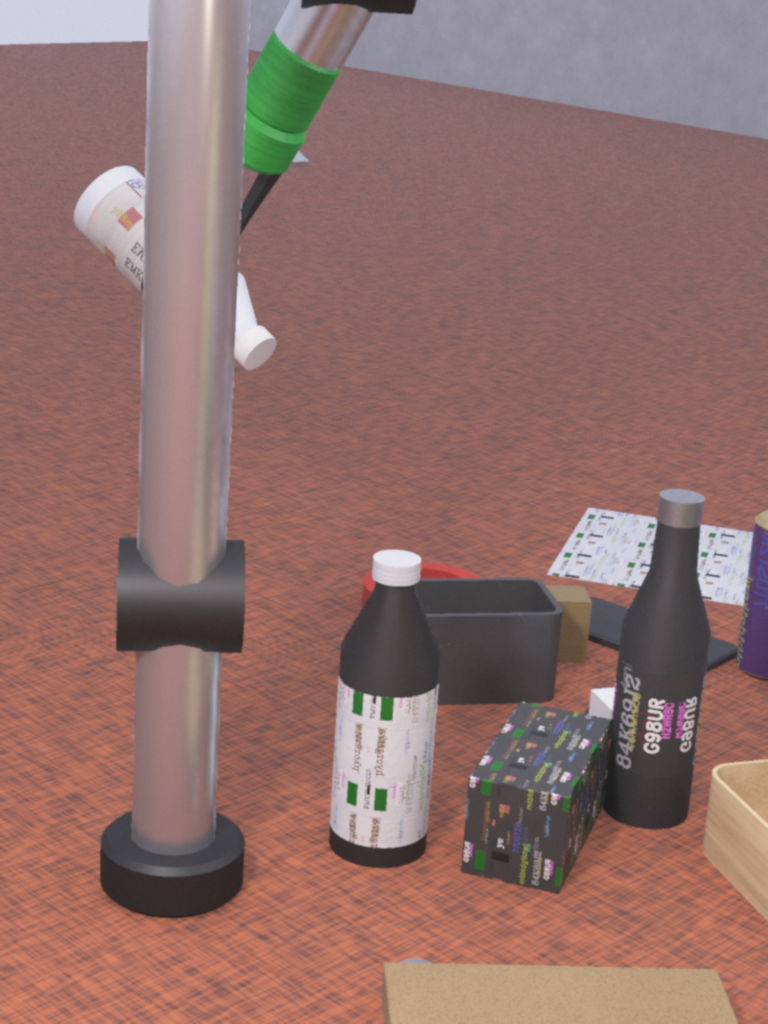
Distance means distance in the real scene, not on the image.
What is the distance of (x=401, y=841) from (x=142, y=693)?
0.209 metres

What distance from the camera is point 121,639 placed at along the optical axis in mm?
1113

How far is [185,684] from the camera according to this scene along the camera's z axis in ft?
3.713

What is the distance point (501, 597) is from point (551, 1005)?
20.73 inches

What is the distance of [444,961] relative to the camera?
1.139 meters

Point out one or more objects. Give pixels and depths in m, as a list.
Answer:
- bottle [385, 722]: 1.205 m
- box [536, 797]: 1.205 m

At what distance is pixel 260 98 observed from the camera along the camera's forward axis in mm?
1295

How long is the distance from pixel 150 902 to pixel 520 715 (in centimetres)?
29.5

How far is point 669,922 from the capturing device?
1.197m

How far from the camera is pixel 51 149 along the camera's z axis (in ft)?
12.997

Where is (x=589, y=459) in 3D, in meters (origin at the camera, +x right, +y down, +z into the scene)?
(0.228, -0.058, 2.124)

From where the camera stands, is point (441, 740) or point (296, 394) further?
point (296, 394)

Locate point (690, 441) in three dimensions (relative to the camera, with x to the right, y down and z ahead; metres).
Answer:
(0.355, -0.082, 2.216)

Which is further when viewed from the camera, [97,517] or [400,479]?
[400,479]

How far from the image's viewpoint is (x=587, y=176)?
4.071 metres

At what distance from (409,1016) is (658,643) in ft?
1.114

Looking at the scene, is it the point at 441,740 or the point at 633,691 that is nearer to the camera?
the point at 633,691

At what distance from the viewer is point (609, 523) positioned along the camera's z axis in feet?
6.297
